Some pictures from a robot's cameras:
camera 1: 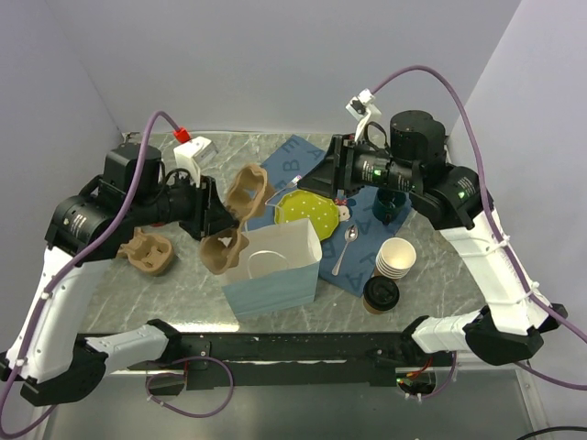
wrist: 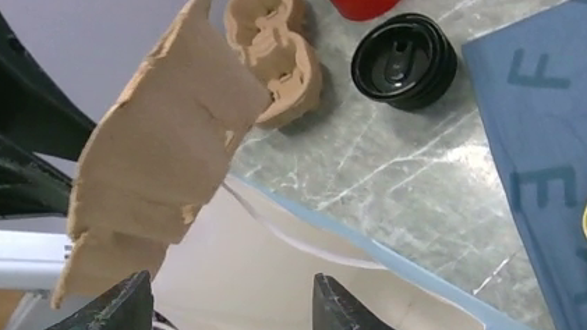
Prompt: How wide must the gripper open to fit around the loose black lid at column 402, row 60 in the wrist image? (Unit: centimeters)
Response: Roughly 9.5 centimetres.

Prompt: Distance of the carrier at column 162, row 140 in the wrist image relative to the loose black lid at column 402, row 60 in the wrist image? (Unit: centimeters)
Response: Roughly 43.7 centimetres.

